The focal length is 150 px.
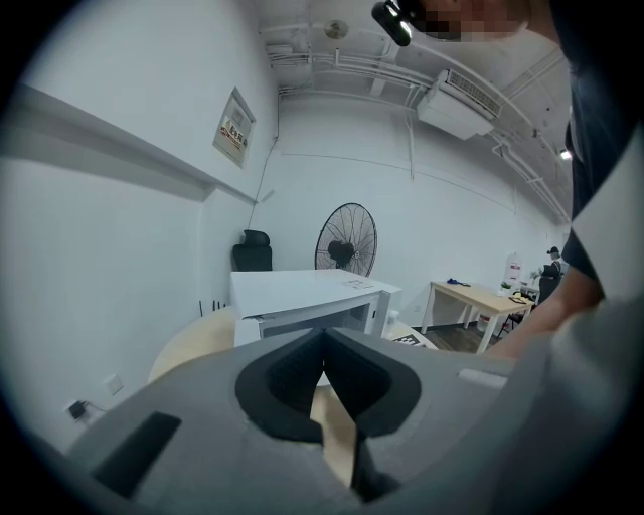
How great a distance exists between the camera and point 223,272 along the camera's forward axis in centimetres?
116.4

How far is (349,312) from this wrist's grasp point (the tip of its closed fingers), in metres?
0.377

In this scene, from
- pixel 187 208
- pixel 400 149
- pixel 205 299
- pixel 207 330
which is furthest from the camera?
pixel 400 149

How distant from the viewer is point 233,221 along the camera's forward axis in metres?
1.240

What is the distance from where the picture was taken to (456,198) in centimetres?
167.6

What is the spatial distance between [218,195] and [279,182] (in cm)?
83.4

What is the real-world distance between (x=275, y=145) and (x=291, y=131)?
277 millimetres

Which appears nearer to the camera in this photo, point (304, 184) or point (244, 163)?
point (244, 163)

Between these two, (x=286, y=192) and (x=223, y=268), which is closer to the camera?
(x=223, y=268)

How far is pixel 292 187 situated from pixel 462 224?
2.376 metres

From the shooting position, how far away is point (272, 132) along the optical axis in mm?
1513

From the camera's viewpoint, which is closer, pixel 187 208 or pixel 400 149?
pixel 187 208

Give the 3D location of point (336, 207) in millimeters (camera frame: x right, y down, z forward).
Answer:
(152, -543, 1691)

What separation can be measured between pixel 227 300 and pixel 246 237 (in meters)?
0.602

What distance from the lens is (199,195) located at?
885 mm

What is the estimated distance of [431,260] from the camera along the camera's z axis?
175.8 cm

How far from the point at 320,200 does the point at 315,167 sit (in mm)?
414

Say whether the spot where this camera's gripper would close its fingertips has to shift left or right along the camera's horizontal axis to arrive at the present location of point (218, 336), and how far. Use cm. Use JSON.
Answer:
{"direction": "left", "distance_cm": 38.6}

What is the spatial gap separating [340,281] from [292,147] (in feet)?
6.068

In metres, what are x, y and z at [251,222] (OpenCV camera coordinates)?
(-0.777, -0.349, 1.533)

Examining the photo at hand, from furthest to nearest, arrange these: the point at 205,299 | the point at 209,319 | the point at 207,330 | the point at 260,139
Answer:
the point at 260,139 → the point at 205,299 → the point at 209,319 → the point at 207,330

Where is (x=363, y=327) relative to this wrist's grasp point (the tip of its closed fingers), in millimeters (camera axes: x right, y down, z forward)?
(110, 159, 303)

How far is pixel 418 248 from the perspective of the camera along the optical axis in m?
1.741

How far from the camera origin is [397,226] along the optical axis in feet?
5.623

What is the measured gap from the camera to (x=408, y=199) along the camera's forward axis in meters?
1.684

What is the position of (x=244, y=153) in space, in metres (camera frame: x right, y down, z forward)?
(-0.710, -0.914, 1.127)

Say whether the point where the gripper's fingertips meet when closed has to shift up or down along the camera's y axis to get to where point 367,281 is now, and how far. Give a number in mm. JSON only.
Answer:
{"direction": "down", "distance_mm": 36}
